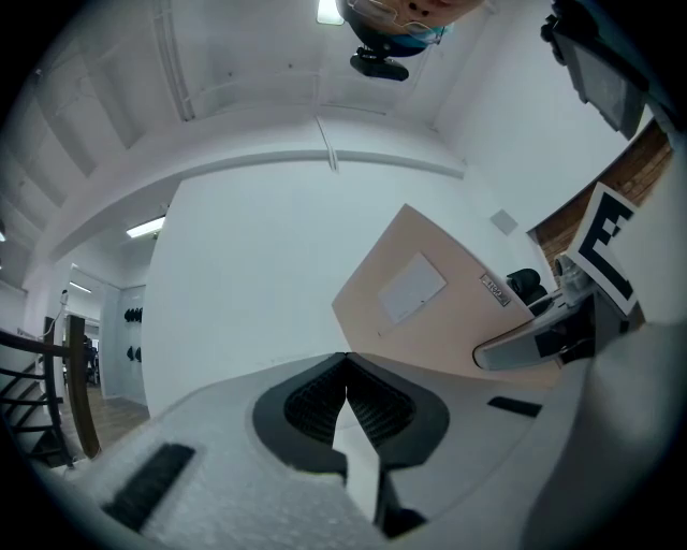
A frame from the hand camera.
How far from the box at 452,297 is the spot at pixel 216,342 (cm)?

They're about 69.8 centimeters apart.

Need depth of the box at 452,297 from the camera. [cm]

16.1 centimeters.

Which one is more distant from the lens: the spot at pixel 248,236 or the spot at pixel 471,190?

The farther one is the spot at pixel 471,190.

What's the distance to the spot at pixel 309,331 from the camera position (cm)?

Estimated at 55.1 centimeters.

